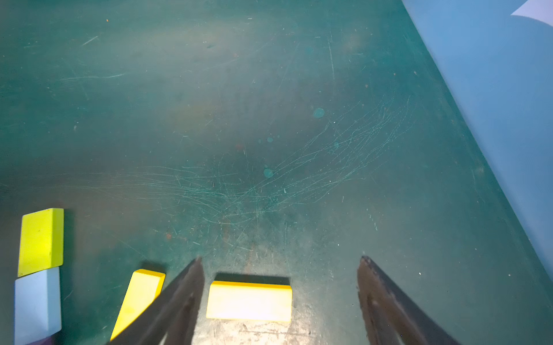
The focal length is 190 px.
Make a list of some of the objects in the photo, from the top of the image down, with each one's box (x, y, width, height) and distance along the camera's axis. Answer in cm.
yellow block: [110, 269, 55, 71]; 21.3 cm
yellow block: [206, 281, 86, 41]; 21.4 cm

